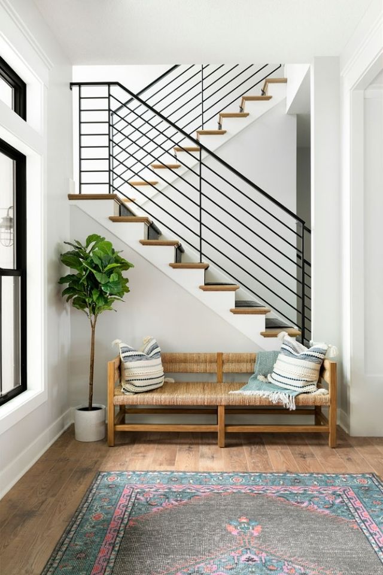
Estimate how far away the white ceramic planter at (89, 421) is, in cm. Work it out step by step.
Edges: (93, 404), (93, 442)
True size ≈ 28.2 cm
Size in the image = 442 − 404 = 38 px
Focal length ≈ 500 px
Depth = focal length × true size ÷ size in the image = 500 × 28.2 ÷ 38 = 371.1 cm
